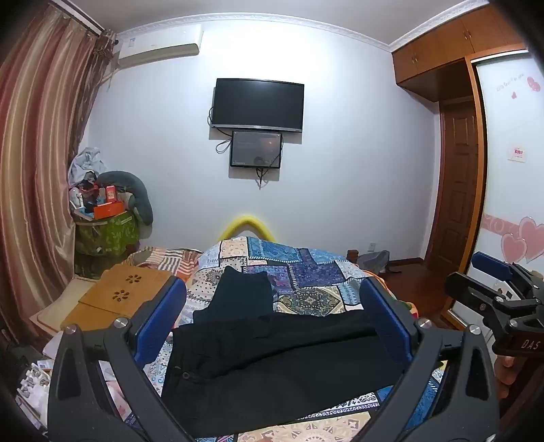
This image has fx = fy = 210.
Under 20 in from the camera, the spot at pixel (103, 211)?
No
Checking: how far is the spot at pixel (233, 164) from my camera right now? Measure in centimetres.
155.3 cm
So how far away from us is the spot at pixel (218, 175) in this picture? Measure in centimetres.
162.3 cm
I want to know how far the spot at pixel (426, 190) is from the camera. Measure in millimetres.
1909 mm
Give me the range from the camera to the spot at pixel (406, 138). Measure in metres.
1.739 m
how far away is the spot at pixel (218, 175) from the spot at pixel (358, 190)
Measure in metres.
1.235 m
